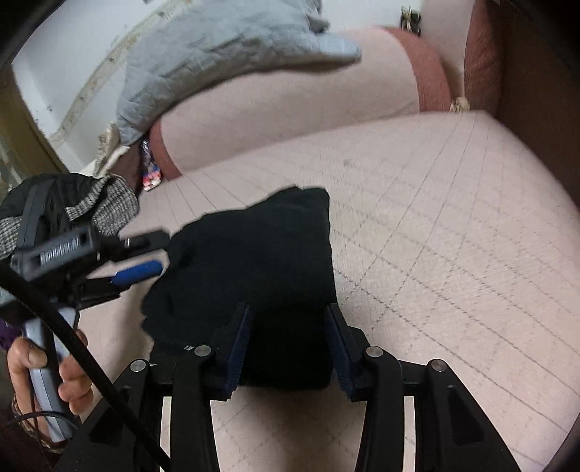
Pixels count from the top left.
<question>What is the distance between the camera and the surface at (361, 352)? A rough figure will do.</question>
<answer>Its depth is about 8 centimeters.</answer>
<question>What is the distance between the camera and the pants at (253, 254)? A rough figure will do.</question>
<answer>Its depth is about 18 centimeters.</answer>
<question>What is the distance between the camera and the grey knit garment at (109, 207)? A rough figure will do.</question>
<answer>Its depth is about 48 centimeters.</answer>
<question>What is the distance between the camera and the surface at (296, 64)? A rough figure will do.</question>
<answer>Its depth is about 34 centimeters.</answer>
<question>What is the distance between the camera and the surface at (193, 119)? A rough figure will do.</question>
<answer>Its depth is about 44 centimeters.</answer>
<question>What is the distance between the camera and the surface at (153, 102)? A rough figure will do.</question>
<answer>Its depth is about 41 centimeters.</answer>
